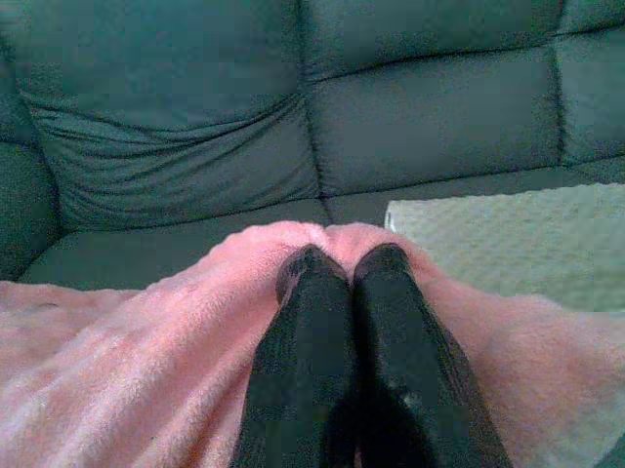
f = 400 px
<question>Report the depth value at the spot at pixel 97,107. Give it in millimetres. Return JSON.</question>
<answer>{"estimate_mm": 659}</answer>
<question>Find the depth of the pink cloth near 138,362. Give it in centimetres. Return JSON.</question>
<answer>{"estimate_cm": 8.3}</answer>
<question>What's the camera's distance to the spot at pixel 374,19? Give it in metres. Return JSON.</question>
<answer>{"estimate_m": 0.712}</answer>
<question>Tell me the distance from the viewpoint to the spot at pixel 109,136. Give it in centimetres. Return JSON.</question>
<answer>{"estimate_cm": 67.4}</answer>
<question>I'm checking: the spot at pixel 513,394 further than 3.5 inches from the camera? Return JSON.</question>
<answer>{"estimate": false}</answer>
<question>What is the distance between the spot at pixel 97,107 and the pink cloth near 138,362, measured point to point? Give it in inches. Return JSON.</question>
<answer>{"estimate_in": 27.6}</answer>
